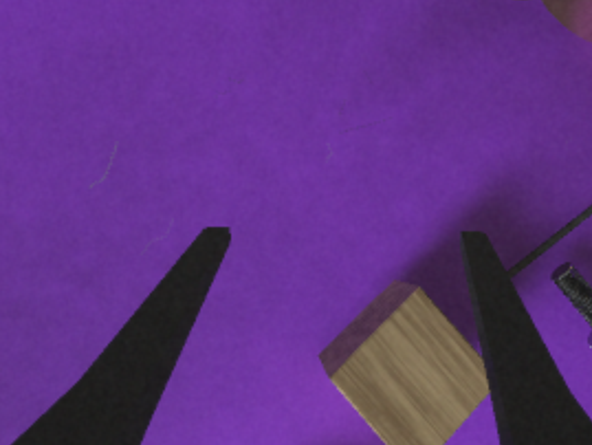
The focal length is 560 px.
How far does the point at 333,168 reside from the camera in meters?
0.21

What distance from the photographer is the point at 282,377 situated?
0.676ft

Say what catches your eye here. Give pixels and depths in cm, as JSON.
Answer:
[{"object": "cube", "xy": [408, 373], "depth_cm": 17.1}]

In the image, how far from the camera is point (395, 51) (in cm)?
21.2

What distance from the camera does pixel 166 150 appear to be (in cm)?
20.7

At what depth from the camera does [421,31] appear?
213 mm

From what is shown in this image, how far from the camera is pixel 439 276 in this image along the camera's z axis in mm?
210
